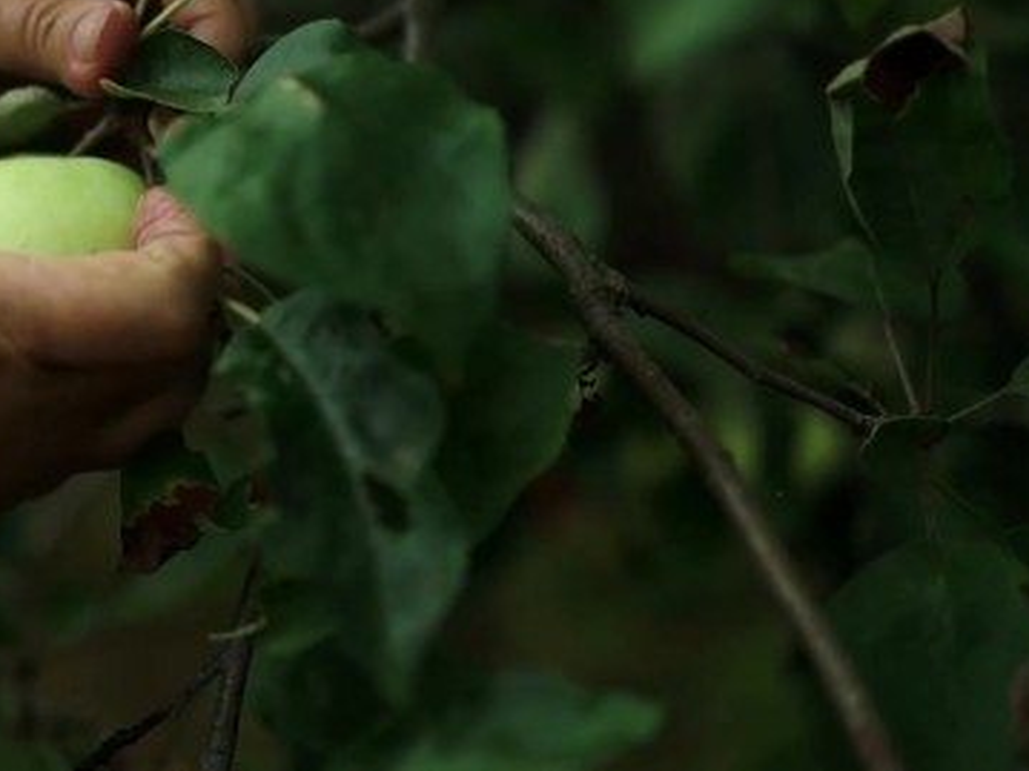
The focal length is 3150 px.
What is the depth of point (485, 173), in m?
0.605
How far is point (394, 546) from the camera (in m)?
0.616
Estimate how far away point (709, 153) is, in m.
1.264
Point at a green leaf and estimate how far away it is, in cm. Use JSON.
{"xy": [353, 477], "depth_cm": 62.1}
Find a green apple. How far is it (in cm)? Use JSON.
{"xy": [32, 207], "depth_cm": 75.2}
